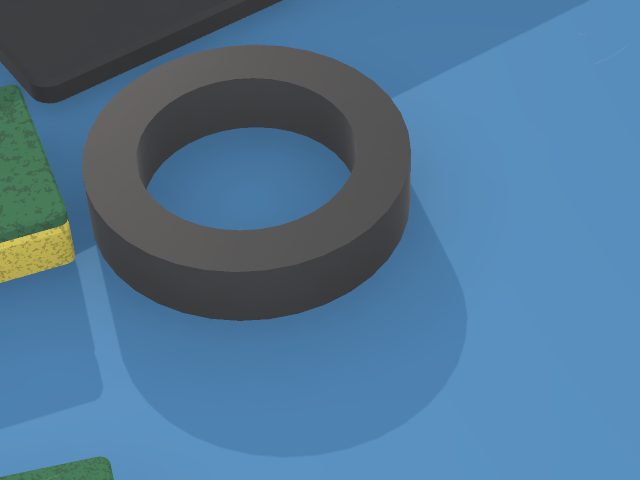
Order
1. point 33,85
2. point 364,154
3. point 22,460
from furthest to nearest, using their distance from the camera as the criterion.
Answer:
1. point 33,85
2. point 364,154
3. point 22,460

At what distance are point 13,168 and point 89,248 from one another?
1.49 inches

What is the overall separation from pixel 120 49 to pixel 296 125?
0.08 metres

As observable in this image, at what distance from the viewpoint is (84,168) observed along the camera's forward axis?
58.6 cm

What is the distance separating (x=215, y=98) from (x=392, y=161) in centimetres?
7.6

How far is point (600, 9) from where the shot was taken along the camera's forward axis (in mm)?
675

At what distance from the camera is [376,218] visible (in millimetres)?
566

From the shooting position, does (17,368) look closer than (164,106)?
Yes

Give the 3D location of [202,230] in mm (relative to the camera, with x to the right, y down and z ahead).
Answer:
(-39, -3, 564)

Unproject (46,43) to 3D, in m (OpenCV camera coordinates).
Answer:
(-0.104, -0.075, 0.652)

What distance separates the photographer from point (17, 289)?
58.1 cm

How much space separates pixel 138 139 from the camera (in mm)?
596

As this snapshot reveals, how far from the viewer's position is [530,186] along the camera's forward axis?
608mm

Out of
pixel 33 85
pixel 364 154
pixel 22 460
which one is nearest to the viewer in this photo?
pixel 22 460

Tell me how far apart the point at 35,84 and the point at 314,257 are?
14.8cm

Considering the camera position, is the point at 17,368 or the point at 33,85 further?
the point at 33,85

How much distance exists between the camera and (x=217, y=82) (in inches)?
24.22

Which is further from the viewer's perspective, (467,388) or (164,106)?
(164,106)

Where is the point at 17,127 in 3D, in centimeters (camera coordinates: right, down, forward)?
(-10.6, -3.9, 59.9)

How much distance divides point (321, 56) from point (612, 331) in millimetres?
149

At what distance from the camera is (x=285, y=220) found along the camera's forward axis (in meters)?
0.60

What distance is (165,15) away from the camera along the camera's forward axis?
0.66 metres

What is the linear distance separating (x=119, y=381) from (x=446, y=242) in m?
0.12
